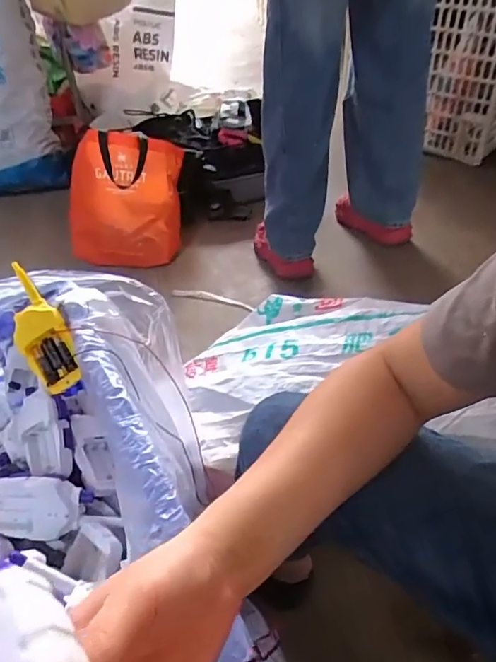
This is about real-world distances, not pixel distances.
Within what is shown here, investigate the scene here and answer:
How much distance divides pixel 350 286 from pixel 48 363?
0.988m

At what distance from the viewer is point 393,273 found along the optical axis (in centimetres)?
143.4

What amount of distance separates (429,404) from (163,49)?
205.0 cm

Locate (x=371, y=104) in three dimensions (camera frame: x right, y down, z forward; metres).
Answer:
(0.331, -0.608, 1.312)

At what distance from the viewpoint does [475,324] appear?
0.301 metres

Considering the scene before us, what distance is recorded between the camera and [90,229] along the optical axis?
125.8cm

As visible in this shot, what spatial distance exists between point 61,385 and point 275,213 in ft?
2.722

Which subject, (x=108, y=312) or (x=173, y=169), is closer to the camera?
(x=108, y=312)

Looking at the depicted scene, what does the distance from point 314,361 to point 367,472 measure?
0.355m

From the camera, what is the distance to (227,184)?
1.543 meters

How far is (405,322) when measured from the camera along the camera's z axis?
0.666m

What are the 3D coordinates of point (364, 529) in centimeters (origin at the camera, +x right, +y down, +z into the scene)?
(9.3, 15.9, 39.3)

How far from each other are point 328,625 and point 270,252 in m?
0.863

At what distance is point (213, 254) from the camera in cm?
141.2

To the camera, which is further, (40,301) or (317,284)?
(317,284)

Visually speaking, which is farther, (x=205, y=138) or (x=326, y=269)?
(x=205, y=138)

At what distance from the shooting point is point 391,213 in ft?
4.767

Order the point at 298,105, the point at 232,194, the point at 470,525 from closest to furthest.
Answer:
1. the point at 470,525
2. the point at 298,105
3. the point at 232,194

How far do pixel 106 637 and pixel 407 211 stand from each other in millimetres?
1445

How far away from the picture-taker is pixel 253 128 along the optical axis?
1604mm

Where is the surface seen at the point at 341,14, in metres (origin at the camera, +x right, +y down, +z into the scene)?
(0.209, -0.706, 1.091)

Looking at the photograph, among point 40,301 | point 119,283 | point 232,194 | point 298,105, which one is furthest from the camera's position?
point 232,194

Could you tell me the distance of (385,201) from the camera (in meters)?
1.564
